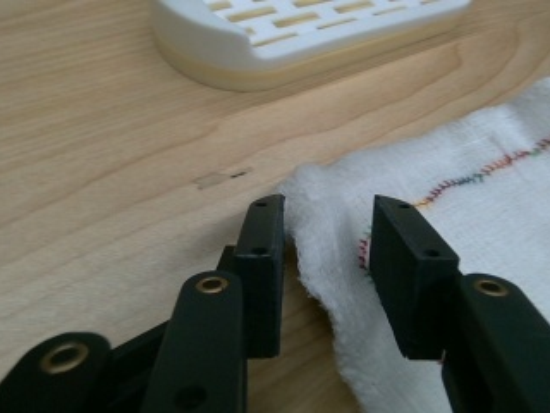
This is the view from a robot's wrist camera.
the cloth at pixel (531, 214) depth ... 12.5 cm
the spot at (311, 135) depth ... 14.0 cm
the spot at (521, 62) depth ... 18.6 cm
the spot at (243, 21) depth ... 14.7 cm
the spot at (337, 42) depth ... 15.0 cm
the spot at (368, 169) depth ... 11.6 cm
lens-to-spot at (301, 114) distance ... 14.5 cm
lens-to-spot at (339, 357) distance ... 8.5 cm
